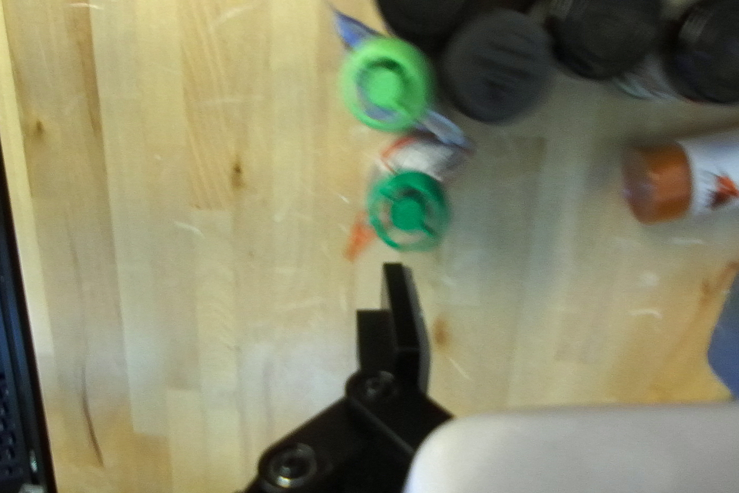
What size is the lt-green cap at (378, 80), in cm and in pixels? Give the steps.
True size ≈ 3.4 cm
Endpoints: (343, 69), (432, 98)
Size in pixels = √((432 - 343)² + (98 - 69)²) = 94 px
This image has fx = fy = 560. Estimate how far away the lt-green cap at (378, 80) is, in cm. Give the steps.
Distance from the camera = focal length · true size / size in pixels = 560 · 3.4 / 94 = 20.3 cm
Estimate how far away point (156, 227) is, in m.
0.383
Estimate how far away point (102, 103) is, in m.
0.360
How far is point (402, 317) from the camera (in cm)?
13.7
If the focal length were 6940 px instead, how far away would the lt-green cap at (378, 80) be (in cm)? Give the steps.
Distance from the camera = focal length · true size / size in pixels = 6940 · 3.4 / 94 = 251.0 cm
